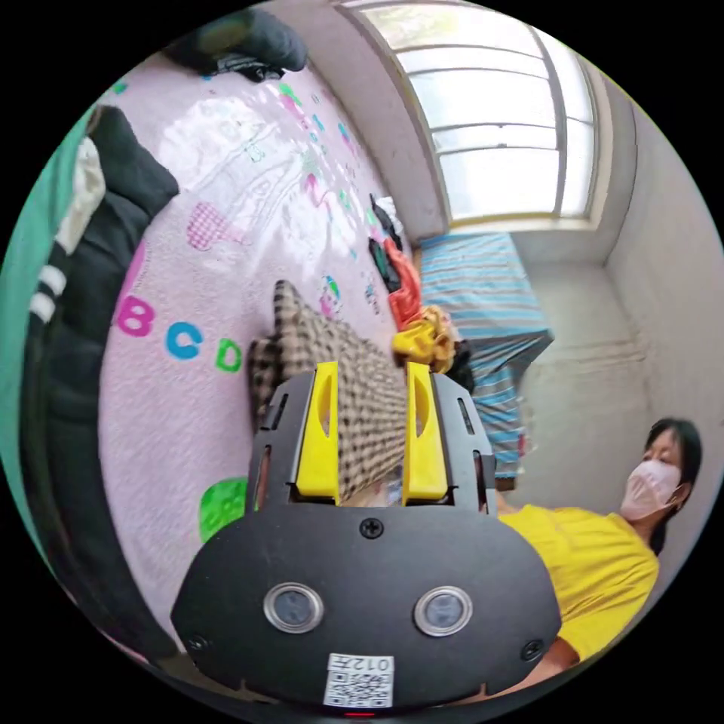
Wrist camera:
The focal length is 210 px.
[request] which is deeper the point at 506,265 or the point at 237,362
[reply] the point at 506,265
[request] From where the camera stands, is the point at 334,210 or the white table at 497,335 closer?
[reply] I don't see any white table in this image.
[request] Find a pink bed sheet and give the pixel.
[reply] 226,204
